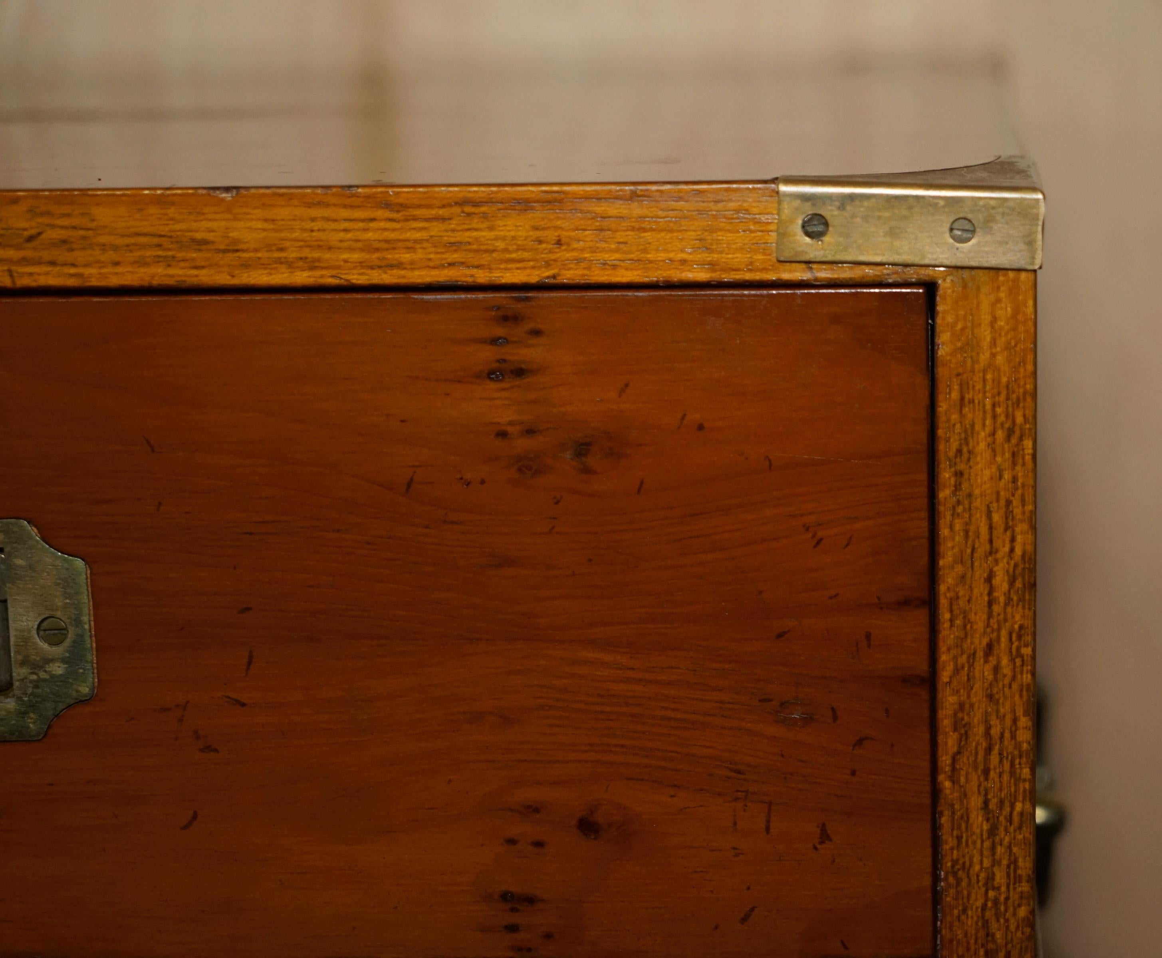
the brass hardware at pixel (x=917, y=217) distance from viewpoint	11.0 in
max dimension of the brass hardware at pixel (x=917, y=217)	2.0 in
